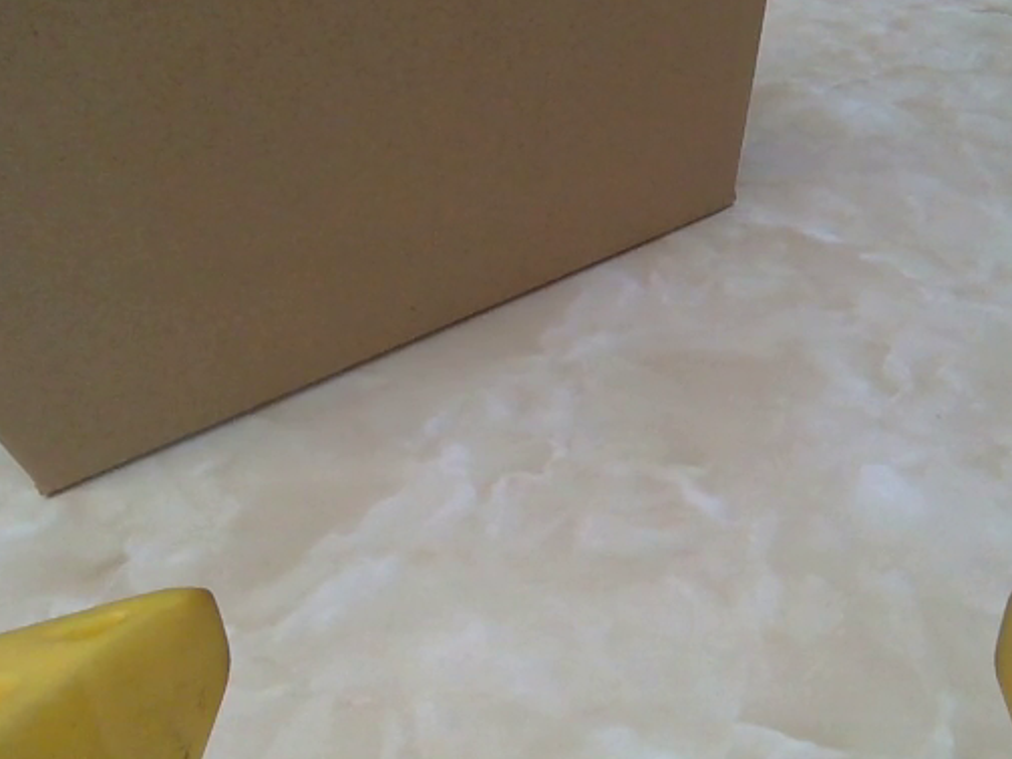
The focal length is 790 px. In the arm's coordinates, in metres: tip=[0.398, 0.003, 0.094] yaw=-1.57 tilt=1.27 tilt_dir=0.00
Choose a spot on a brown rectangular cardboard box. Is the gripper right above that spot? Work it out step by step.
Brown rectangular cardboard box: pixel (312, 97)
Going straight down, the gripper lands: below the picture
Offset right in the picture ≈ -0.065 m
Offset up in the picture ≈ 0.116 m
Picture right, in the arm's axes = (cos(yaw), sin(yaw)) = (cos(-1.57), sin(-1.57)) = (0.001, -1.000)
Picture up, in the arm's axes = (-sin(yaw), cos(yaw)) = (1.000, 0.001)
Move = offset right × picture right + offset up × picture up = -0.065 × (0.001, -1.000) + 0.116 × (1.000, 0.001) = (0.116, 0.065) m
New position = tip + move = (0.398, 0.003) + (0.116, 0.065) = (0.514, 0.068) m
Length of the move = √(0.116² + 0.065²) = 0.133 m
Lined up (within 0.02 m)? 0.133 ≥ 0.02, so no
